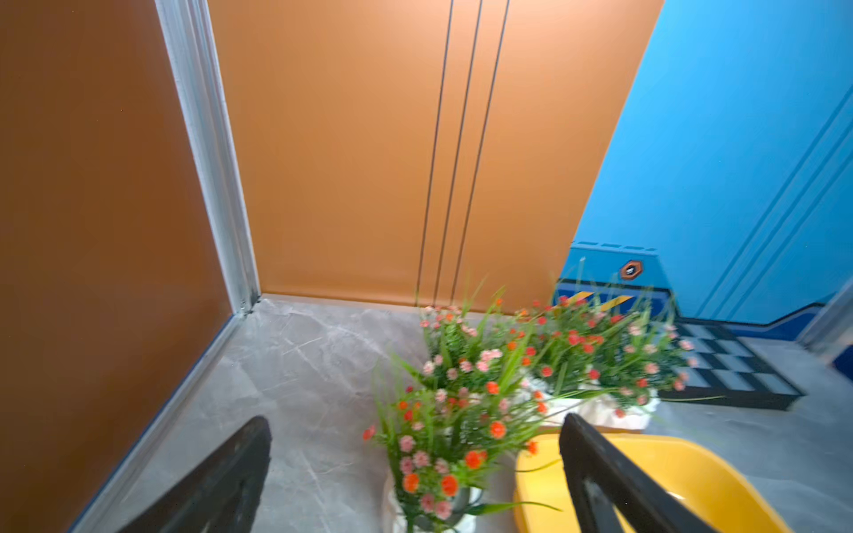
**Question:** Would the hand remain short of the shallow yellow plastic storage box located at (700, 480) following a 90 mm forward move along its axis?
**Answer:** yes

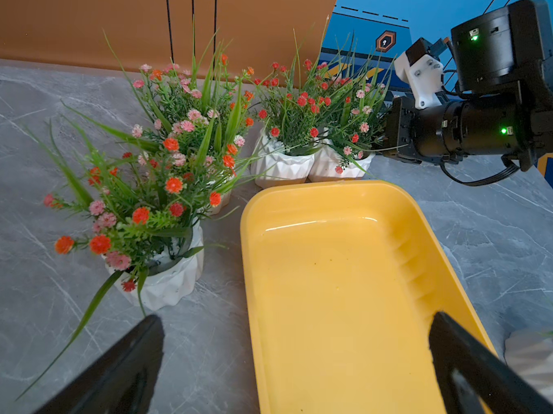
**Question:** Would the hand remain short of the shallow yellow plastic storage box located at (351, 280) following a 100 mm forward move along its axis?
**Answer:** yes

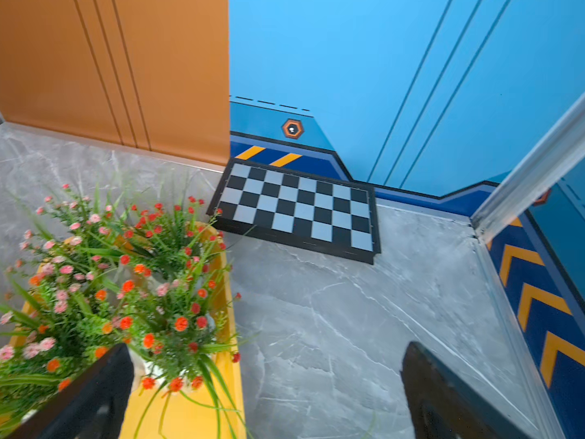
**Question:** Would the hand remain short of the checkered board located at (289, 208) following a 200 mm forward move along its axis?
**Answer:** yes

